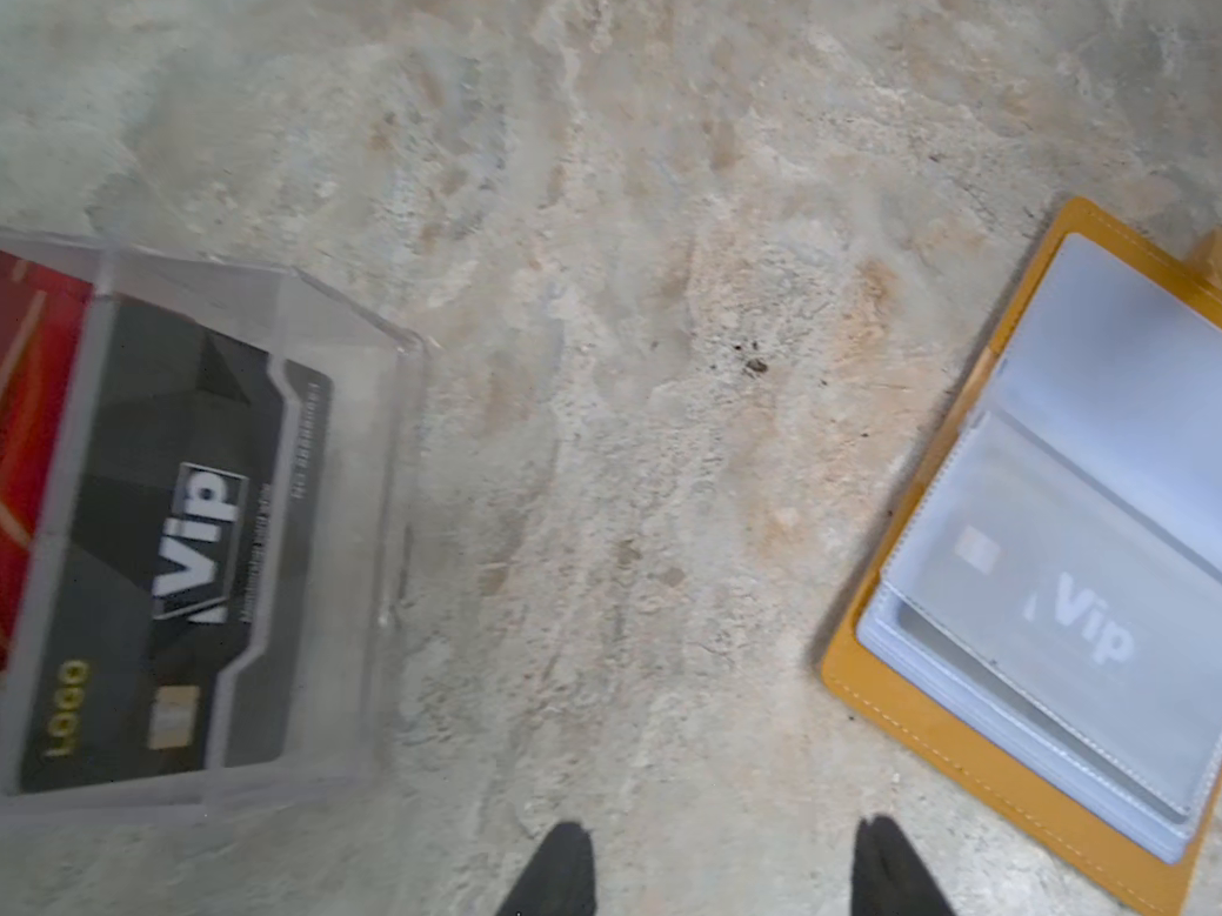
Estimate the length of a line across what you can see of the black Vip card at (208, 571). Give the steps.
Real span: about 4.9 cm
Edges: (70, 543), (304, 592)
Apparent span = sqrt((304 - 70)^2 + (592 - 543)^2) = 239 px
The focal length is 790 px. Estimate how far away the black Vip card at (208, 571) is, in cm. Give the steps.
Depth = focal length * real span / apparent span = 790 * 4.9 / 239 = 16.2 cm
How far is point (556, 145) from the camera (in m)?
0.23
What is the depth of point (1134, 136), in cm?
26.0
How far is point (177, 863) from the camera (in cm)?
17.9
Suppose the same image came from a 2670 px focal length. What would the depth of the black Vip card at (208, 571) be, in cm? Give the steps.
Depth = focal length * real span / apparent span = 2670 * 4.9 / 239 = 54.7 cm
